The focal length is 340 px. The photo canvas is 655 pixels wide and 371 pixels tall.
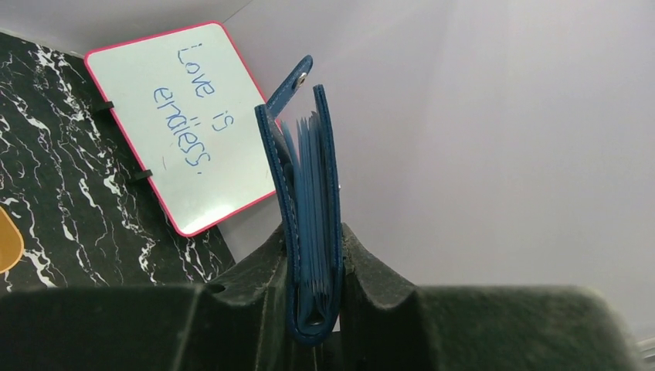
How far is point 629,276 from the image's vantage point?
59.8 centimetres

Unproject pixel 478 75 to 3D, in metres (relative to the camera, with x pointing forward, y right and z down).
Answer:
(0.648, 0.307, -0.221)

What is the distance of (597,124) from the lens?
1.936 feet

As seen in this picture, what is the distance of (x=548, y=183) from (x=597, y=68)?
216 mm

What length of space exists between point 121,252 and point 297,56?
21.27 inches

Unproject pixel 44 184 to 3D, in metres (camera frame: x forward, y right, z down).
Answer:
(0.482, -0.406, -0.006)

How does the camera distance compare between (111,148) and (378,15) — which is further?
(378,15)

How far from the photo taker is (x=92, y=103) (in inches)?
25.19

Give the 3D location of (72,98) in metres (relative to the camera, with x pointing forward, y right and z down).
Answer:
(0.607, -0.458, -0.166)

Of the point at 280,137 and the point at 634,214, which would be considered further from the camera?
the point at 634,214

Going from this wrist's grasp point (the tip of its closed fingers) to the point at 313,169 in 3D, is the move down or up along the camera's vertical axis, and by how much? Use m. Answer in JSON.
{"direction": "up", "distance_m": 0.024}

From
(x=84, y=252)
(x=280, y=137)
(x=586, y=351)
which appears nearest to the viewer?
(x=586, y=351)

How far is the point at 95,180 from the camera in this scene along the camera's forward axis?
1.849 ft

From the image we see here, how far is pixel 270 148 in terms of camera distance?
106 mm

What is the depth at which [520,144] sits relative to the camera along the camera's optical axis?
0.634 metres

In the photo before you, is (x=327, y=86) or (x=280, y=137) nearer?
(x=280, y=137)

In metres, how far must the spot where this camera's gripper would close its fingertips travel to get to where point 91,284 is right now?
0.475

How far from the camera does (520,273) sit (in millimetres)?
654

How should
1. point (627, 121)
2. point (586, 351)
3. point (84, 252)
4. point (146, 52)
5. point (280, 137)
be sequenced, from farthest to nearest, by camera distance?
point (146, 52) → point (627, 121) → point (84, 252) → point (280, 137) → point (586, 351)

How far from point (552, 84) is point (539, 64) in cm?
4.4

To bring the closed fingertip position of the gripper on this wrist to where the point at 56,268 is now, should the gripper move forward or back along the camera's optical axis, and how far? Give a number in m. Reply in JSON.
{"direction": "forward", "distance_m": 0.293}

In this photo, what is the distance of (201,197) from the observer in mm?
666

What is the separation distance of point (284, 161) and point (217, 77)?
711 millimetres

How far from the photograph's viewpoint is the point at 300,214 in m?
0.102

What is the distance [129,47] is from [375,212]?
0.625m

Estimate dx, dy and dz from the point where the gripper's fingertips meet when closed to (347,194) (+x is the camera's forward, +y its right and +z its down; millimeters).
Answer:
(601, 62, -5)

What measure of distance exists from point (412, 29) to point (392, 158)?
0.266 meters
